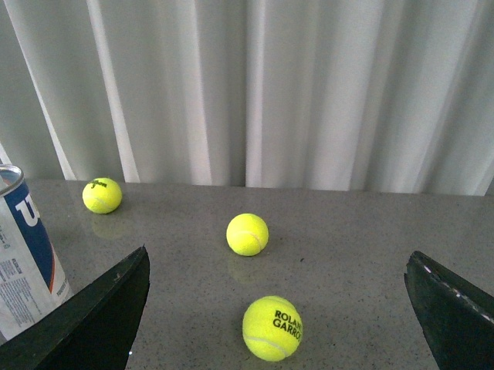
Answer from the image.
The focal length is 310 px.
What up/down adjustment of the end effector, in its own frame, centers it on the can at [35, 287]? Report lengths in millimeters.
Down by 162 millimeters

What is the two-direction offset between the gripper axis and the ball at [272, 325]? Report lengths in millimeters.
Right by 18 millimeters, down by 216 millimeters

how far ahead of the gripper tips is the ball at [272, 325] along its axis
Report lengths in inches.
5.1 inches

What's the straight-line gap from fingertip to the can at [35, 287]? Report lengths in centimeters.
30.0 centimeters

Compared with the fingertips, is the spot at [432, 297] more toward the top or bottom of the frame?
Bottom

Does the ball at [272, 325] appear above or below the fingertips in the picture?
Below

